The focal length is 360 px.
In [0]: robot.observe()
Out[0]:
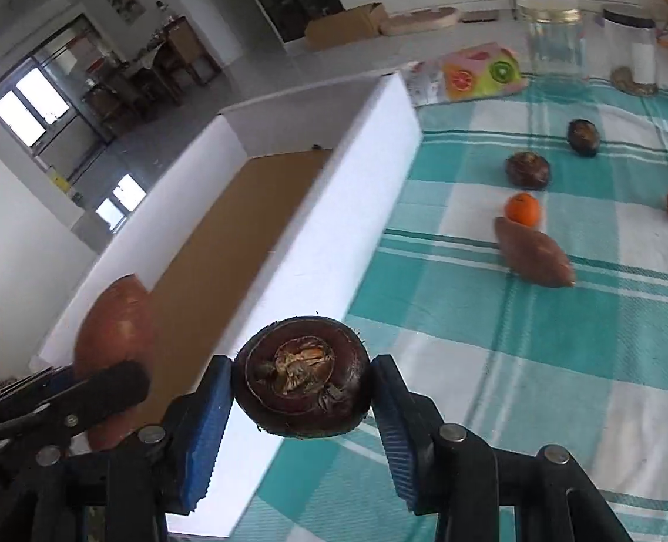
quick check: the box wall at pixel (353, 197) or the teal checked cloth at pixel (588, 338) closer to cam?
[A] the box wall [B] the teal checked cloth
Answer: B
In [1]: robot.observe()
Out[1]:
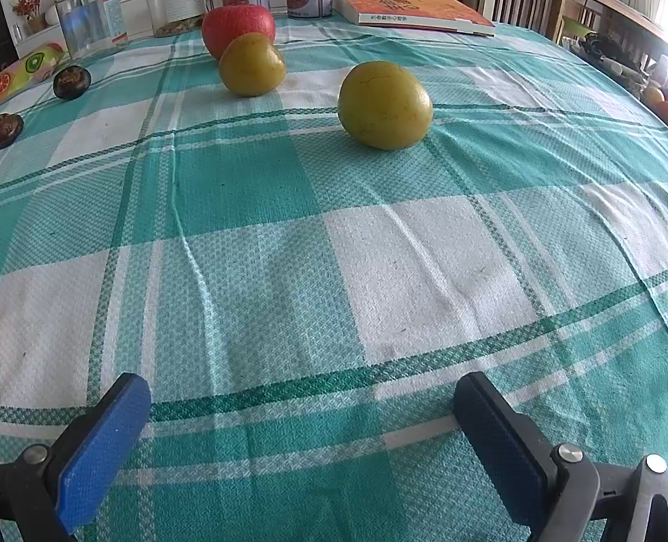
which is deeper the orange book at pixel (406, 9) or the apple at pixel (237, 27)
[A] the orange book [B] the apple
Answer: A
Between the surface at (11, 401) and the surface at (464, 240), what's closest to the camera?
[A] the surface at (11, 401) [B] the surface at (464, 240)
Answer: A
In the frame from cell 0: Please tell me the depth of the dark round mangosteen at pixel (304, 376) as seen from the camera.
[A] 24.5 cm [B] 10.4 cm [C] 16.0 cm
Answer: B
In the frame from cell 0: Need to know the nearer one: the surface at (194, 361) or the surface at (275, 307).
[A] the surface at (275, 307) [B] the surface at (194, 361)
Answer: A
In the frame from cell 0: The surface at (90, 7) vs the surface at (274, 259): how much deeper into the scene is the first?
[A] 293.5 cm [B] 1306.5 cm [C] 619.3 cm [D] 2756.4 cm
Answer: A
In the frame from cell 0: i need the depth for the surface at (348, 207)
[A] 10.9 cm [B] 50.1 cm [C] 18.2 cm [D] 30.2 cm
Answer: D
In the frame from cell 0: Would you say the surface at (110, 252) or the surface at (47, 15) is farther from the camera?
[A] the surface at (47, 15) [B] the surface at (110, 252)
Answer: A
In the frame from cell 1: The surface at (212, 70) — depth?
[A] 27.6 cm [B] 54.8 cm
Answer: A
